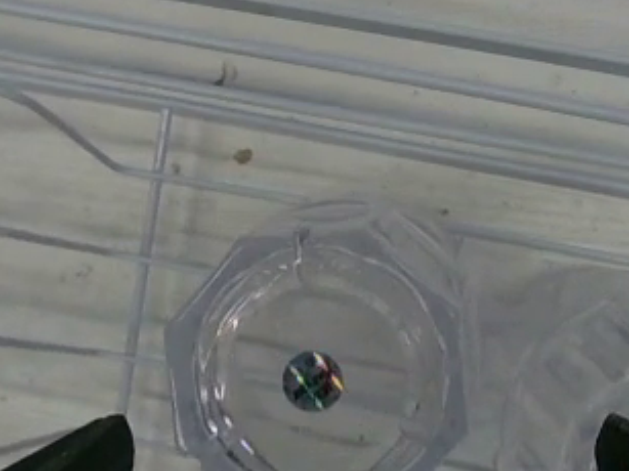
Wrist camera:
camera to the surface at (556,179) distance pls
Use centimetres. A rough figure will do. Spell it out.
Twenty-six centimetres.
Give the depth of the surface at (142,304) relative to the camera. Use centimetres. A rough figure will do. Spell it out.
Twenty-nine centimetres.
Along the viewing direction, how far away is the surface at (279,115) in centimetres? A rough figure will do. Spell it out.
Twenty-eight centimetres.
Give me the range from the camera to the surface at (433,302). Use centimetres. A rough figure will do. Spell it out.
Sixteen centimetres.
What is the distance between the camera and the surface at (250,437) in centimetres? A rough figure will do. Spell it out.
Seventeen centimetres.
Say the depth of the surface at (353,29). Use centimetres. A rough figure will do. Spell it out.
Twenty-seven centimetres.
